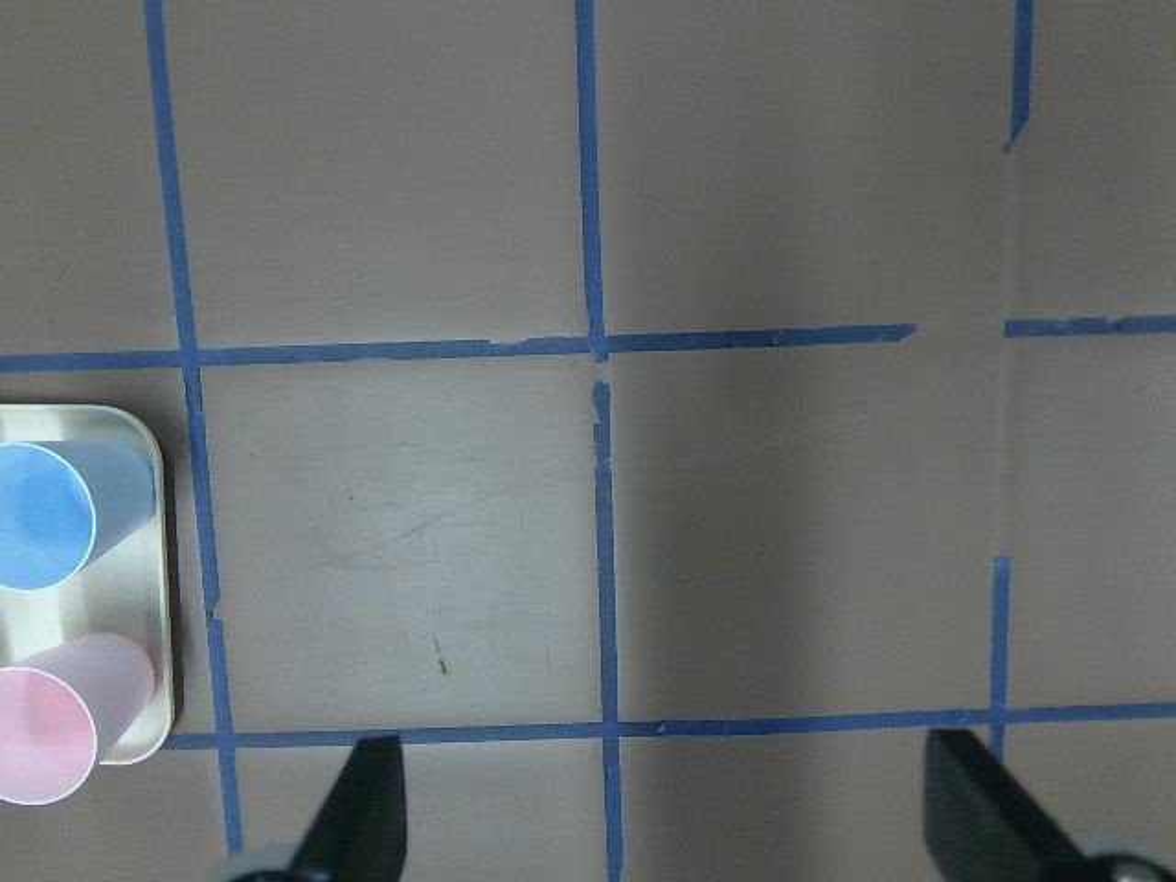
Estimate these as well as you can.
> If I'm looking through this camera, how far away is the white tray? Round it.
around 21 inches
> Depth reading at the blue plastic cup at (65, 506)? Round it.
around 19 inches
